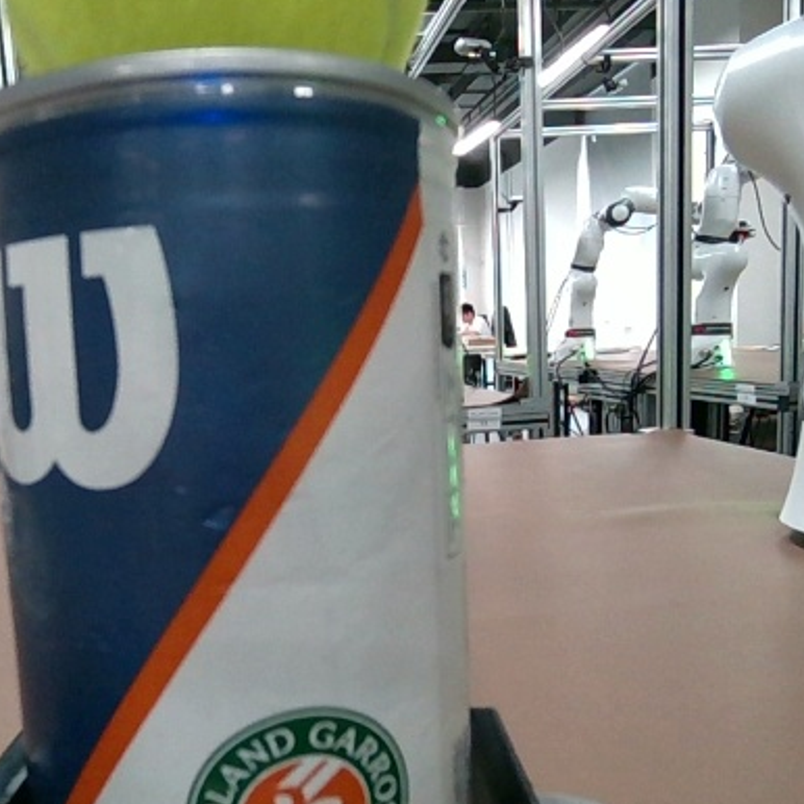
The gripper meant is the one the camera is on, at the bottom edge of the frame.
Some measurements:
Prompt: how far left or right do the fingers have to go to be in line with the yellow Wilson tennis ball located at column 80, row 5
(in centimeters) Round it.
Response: 2 centimeters left.

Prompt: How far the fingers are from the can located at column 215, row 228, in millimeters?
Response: 115 millimeters.

